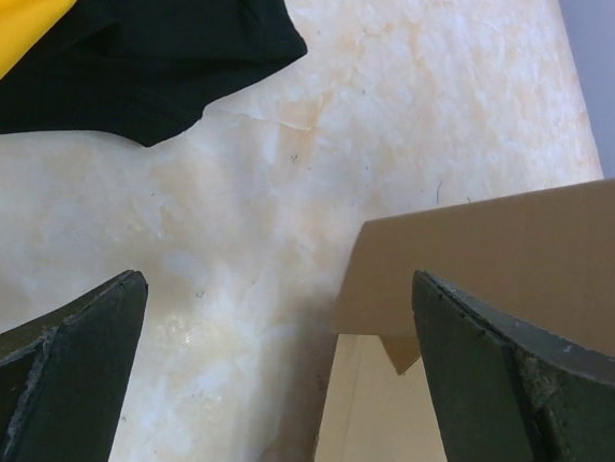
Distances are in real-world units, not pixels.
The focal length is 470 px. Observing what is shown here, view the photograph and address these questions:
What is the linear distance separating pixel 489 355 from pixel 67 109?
17.6 cm

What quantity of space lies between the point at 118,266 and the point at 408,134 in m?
0.24

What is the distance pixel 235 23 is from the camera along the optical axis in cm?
23.7

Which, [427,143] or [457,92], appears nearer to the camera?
[427,143]

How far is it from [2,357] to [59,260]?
0.383ft

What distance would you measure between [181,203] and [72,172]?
5.2 cm

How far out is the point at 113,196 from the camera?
199mm

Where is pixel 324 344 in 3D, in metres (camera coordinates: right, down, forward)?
(0.010, 0.068, 0.280)

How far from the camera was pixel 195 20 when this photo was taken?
0.730ft

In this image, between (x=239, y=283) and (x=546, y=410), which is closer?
(x=546, y=410)

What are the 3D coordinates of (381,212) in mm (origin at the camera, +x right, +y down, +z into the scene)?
(51, -13, 328)

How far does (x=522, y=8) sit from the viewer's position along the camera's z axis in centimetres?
53.9

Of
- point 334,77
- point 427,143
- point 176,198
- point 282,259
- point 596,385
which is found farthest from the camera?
point 427,143

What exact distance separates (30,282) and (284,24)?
188 millimetres

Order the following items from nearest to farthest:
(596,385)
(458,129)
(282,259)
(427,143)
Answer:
(596,385)
(282,259)
(427,143)
(458,129)

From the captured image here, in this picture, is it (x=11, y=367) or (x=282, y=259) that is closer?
(x=11, y=367)

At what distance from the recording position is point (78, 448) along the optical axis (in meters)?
0.10

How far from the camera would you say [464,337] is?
112 mm

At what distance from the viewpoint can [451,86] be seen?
41.0cm

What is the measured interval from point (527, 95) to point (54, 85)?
1.634ft

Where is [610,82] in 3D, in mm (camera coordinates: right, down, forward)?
(432, -213, 683)

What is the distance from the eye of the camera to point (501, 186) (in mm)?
460

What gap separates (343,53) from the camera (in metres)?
0.32
